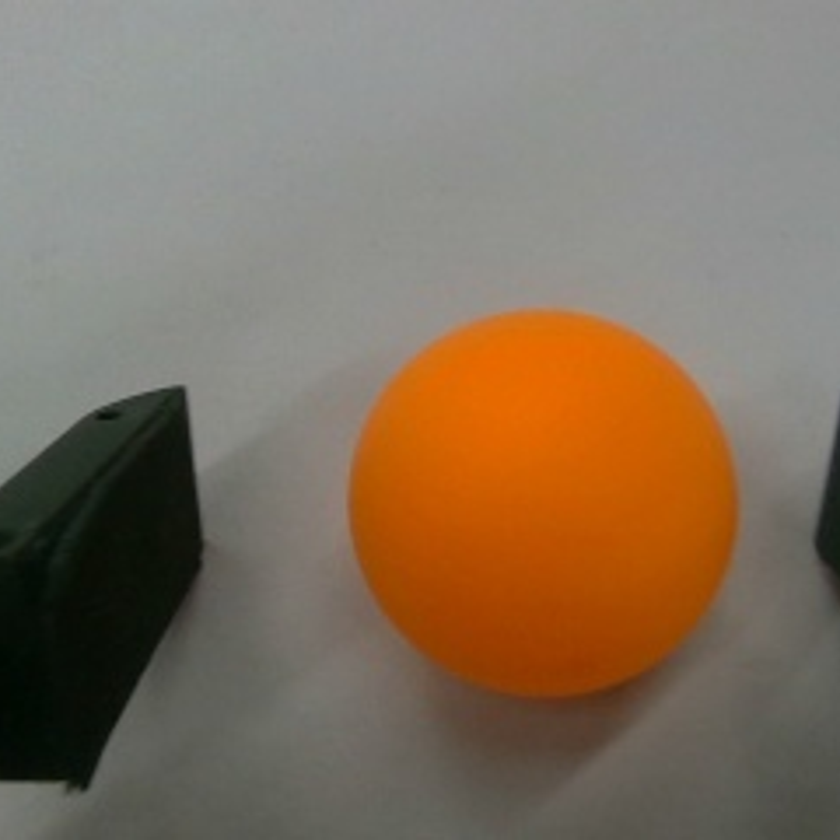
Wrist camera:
| the orange ball near (540, 495) span across | 0.04 meters |
| the orange ball near (540, 495) z distance from camera | 0.07 meters |
